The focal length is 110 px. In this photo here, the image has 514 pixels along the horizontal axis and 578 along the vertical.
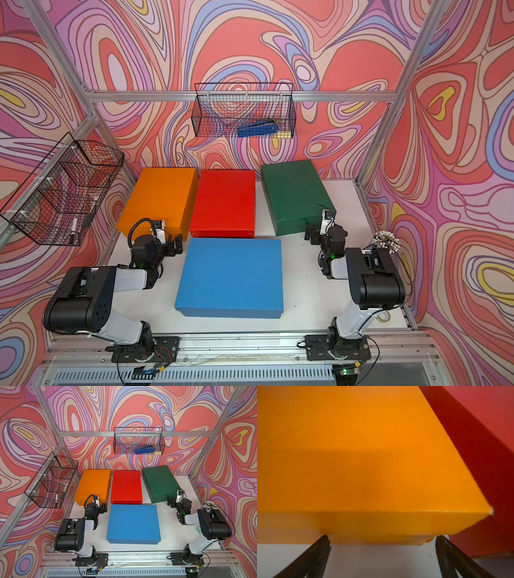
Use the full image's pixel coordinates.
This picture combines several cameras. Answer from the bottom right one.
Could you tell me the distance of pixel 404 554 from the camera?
0.461 feet

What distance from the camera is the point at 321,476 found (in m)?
0.068

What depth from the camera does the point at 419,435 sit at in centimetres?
9.6

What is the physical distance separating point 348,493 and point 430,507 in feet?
0.159

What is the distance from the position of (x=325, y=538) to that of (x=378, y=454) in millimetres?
78

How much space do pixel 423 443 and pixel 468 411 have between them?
76 mm

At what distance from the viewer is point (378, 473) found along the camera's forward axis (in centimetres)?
7.2

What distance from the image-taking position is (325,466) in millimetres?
72

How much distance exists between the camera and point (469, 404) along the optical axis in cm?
12.7

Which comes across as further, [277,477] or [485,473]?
[485,473]

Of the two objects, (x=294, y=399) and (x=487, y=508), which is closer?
(x=487, y=508)

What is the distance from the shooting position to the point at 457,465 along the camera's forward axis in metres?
0.082

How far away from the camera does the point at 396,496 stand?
0.065 metres

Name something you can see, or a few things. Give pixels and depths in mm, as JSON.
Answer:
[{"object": "orange box", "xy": [343, 460], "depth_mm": 76}]

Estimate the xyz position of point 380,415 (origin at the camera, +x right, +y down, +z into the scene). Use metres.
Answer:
(-0.005, -0.064, 0.109)

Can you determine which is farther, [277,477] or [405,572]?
[405,572]

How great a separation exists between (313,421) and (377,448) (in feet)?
0.223

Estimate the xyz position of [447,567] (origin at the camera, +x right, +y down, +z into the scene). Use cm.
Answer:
(4.6, 6.1, 8.4)
